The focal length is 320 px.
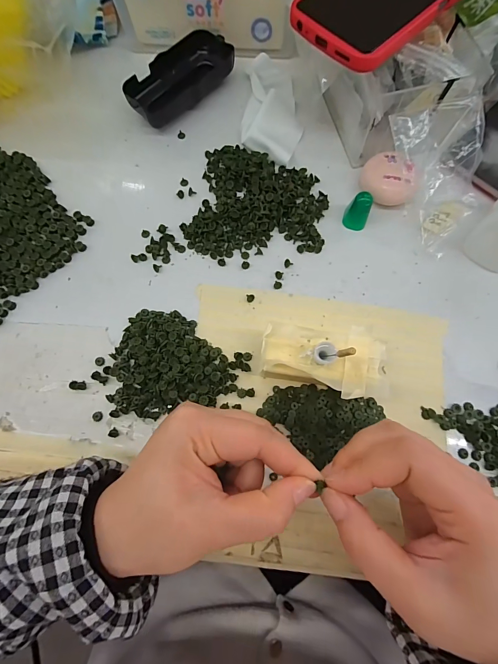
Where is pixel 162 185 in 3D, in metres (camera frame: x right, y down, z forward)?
(-0.080, -0.135, 0.292)

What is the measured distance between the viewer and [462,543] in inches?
5.61

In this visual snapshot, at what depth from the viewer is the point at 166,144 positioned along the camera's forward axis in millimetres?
305

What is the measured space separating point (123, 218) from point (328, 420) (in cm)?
24.5

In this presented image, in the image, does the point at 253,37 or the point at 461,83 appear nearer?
the point at 461,83

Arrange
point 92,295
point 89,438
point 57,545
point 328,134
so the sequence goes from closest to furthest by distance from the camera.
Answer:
point 57,545 < point 89,438 < point 92,295 < point 328,134

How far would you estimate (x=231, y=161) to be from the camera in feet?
0.924

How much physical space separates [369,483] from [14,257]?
1.033 ft

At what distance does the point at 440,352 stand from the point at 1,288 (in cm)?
36.2

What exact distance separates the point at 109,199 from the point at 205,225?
0.316 ft

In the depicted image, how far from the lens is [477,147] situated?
0.819 feet

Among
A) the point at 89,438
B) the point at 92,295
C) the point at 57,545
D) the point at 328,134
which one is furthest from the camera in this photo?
the point at 328,134

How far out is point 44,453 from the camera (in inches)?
9.12

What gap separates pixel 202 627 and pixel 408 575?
22.3 cm

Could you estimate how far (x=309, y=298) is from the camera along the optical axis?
0.263m

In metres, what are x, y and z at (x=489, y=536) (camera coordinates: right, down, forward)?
(0.105, 0.090, 0.139)

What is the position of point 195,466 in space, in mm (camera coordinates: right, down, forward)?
(-26, 66, 155)

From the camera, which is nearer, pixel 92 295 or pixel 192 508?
pixel 192 508

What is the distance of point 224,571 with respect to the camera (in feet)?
1.077

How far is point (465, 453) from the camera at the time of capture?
0.229 meters

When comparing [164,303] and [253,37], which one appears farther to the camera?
[253,37]

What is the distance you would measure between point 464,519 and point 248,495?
9.7 centimetres

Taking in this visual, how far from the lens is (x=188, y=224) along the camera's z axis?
27.6cm
